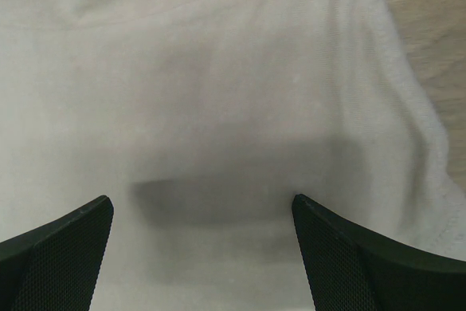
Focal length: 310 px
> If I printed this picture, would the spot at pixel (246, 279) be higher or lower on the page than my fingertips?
Lower.
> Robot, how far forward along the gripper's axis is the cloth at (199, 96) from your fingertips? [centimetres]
4.0cm.
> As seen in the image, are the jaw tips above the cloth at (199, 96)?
No.
